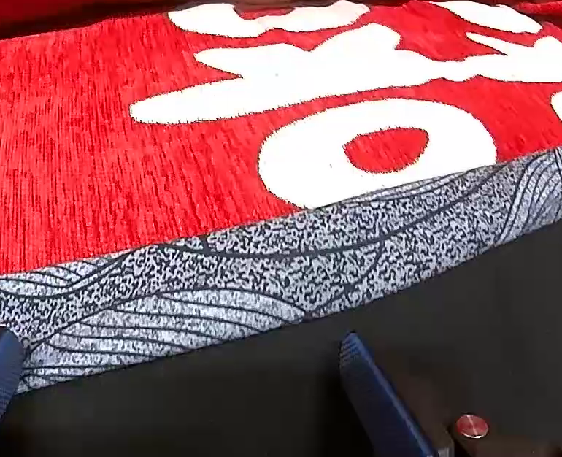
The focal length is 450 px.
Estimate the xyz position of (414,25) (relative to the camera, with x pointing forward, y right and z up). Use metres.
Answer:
(0.266, 0.093, 0.129)

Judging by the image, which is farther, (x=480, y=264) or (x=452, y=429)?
(x=480, y=264)

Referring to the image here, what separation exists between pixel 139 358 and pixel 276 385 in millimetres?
35

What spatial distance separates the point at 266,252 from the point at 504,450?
0.262 ft

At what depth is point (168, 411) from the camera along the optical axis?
10.2cm

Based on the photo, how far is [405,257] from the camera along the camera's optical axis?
132mm

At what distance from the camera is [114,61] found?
211mm

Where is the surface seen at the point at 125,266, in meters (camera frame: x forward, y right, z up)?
(0.116, -0.042, -0.011)

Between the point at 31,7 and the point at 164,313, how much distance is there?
0.21 m

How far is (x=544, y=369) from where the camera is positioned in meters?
0.12

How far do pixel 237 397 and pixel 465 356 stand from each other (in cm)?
6.7

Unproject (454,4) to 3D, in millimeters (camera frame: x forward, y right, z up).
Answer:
(295, 141, 163)

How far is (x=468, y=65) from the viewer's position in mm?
248

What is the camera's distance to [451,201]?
144 mm

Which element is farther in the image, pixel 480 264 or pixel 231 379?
pixel 480 264

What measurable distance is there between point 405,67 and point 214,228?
0.15 m

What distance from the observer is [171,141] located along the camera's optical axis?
7.13 inches

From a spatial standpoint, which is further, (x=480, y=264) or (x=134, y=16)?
(x=134, y=16)

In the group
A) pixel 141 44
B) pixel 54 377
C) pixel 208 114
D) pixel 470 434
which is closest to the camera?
pixel 470 434

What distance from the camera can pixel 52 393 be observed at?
0.320 feet

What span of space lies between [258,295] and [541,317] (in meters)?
0.10

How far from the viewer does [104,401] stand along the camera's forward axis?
3.92 inches

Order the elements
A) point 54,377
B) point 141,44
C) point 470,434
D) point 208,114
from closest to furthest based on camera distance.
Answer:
point 470,434 < point 54,377 < point 208,114 < point 141,44
